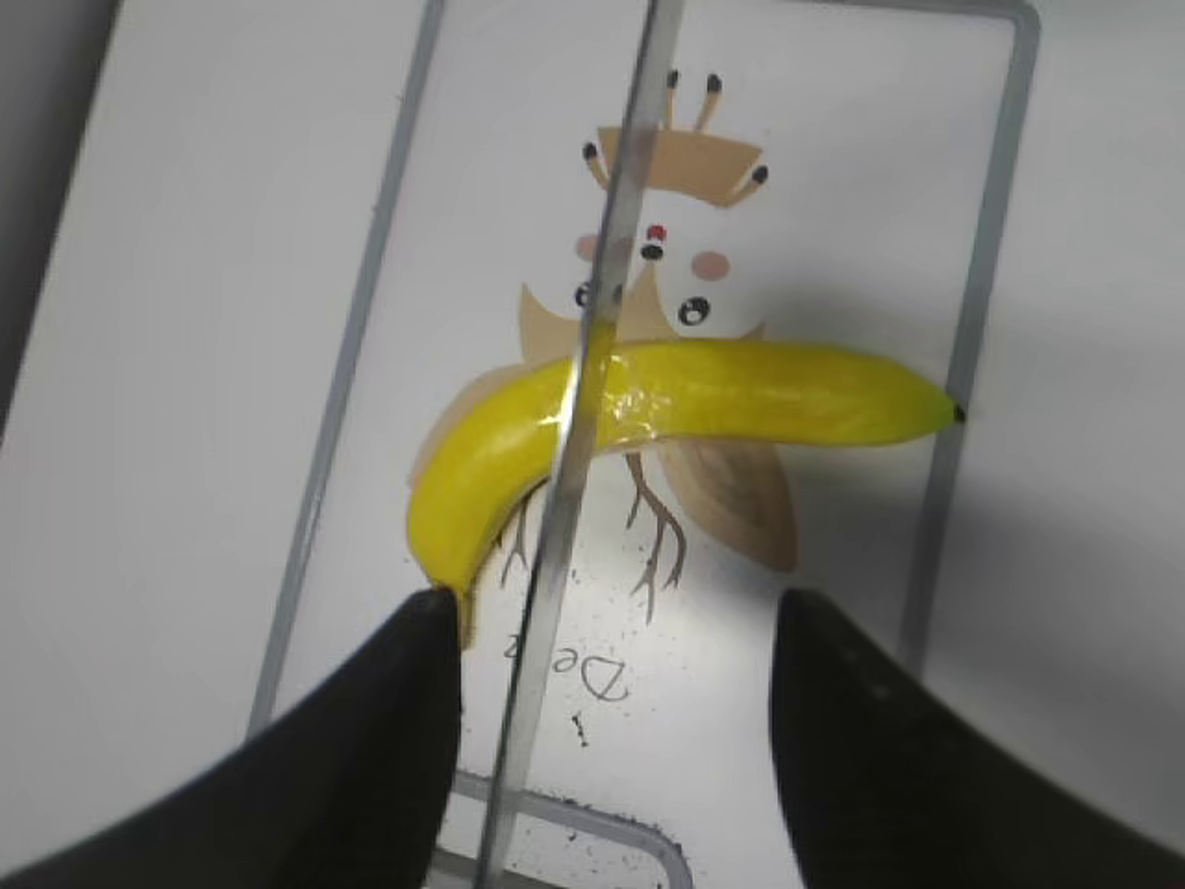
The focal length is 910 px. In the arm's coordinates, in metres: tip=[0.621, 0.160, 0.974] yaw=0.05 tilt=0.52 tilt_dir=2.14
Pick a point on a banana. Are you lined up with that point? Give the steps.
Banana: at (824, 397)
Spot straight below the gripper: (763, 568)
Gap right in the image ≈ 0.022 m
Gap up in the image ≈ 0.052 m
Image right, in the arm's axes = (cos(yaw), sin(yaw)) = (cos(0.05), sin(0.05)) = (0.999, 0.050)
Image up, in the arm's axes = (-sin(yaw), cos(yaw)) = (-0.050, 0.999)
Move = gap right × image right + gap up × image up = 0.022 × (0.999, 0.050) + 0.052 × (-0.050, 0.999) = (0.019, 0.053) m
Goal = tip + move = (0.621, 0.160) + (0.019, 0.053) = (0.640, 0.213) m
Distance to move = √(0.019² + 0.053²) = 0.056 m
Lined up (within 0.02 m)? 0.056 ≥ 0.02, so no
